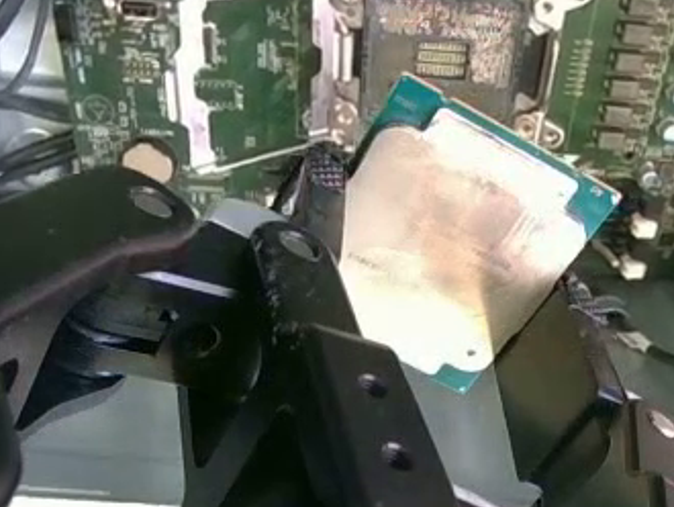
* **camera-to-pixel (242,326) distance:** 108 millimeters
* **pixel (190,62) range from camera:** 265 millimeters
* **deeper object, pixel (419,366) vs pixel (338,252):** pixel (419,366)
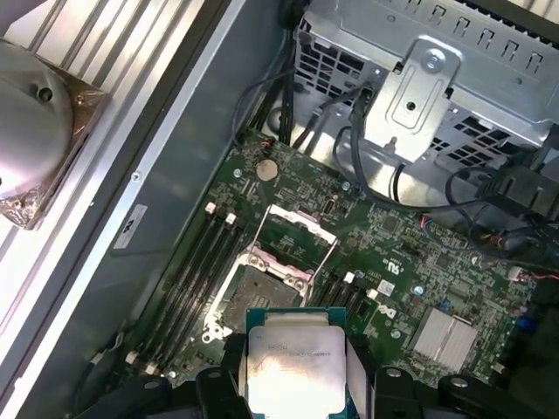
* **camera-to-pixel (126,295) distance:** 267 millimeters
* **pixel (150,141) range from camera:** 174 millimeters
* **deeper object, pixel (503,72) vs pixel (113,169):** pixel (503,72)
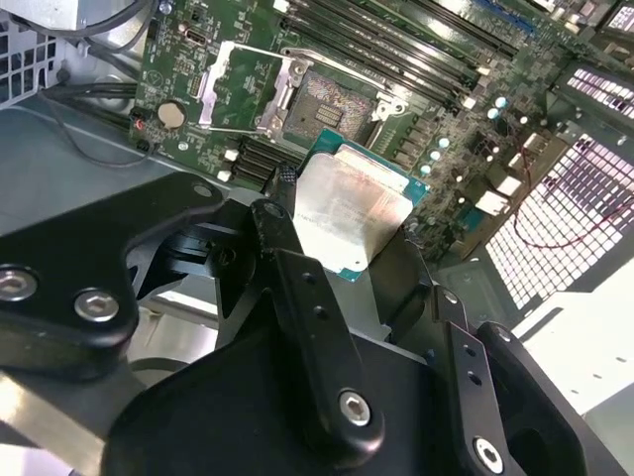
* **camera-to-pixel (567,27) distance:** 210 millimeters
* **pixel (357,83) range from camera:** 292 millimeters
* **deeper object, pixel (40,184) vs pixel (158,355):** pixel (158,355)
